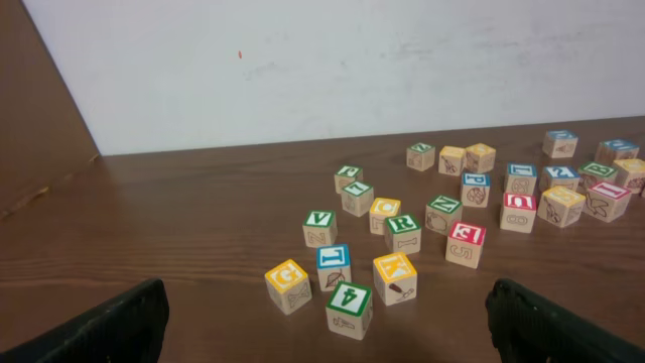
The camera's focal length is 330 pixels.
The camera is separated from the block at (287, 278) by 0.29 m.
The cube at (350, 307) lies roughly 0.18 m from the fingertips.
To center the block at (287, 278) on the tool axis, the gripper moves 0.03 m left and 0.13 m down.
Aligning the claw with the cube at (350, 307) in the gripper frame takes 0.02 m right and 0.13 m down.
